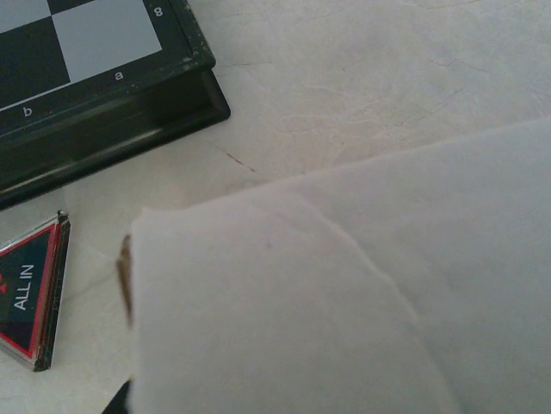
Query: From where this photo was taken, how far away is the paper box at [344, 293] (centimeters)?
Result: Looks like 14.3 cm.
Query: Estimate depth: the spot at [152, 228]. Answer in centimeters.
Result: Close to 16.1 cm.
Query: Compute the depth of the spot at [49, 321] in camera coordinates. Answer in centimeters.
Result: The camera is 14.9 cm from the spot at [49, 321].
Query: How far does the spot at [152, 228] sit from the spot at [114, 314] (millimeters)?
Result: roughly 41 mm
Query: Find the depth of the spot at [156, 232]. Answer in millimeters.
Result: The spot at [156, 232] sits about 160 mm away.
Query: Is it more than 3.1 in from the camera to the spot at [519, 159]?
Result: Yes
